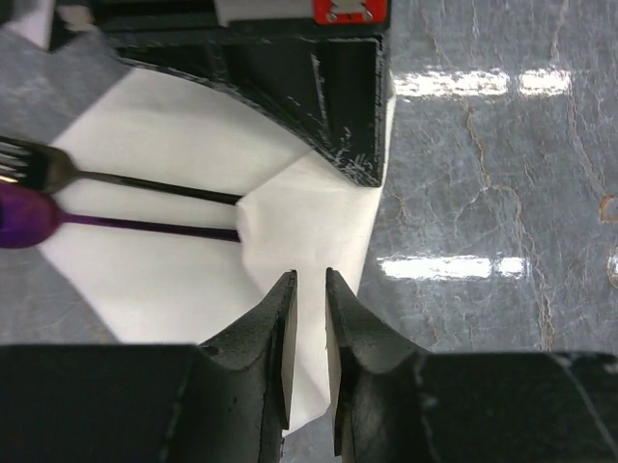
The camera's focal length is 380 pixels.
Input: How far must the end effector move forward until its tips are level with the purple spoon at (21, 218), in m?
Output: That'd be 0.046 m.
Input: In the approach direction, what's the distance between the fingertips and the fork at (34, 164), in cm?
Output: Approximately 6.9 cm.
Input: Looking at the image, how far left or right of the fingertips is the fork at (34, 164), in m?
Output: It's 0.142 m to the left.
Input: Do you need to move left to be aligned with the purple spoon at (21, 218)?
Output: Yes.
